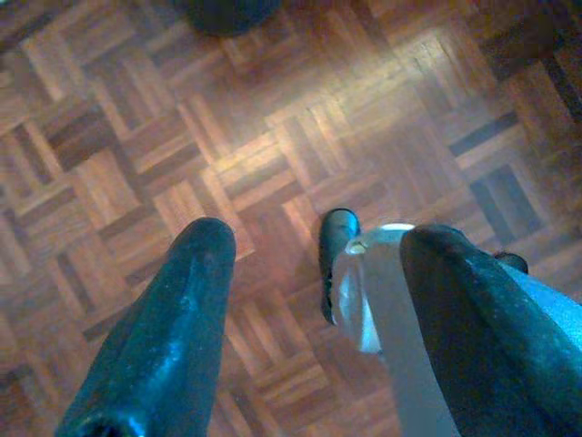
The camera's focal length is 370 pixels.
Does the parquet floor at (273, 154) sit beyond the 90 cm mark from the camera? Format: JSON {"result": false}
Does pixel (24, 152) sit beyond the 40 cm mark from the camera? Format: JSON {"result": true}
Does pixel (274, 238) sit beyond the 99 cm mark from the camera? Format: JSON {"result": false}
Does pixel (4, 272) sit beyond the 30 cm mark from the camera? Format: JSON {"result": true}
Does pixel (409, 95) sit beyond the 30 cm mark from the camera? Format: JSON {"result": true}
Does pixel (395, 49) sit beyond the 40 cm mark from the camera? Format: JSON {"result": true}
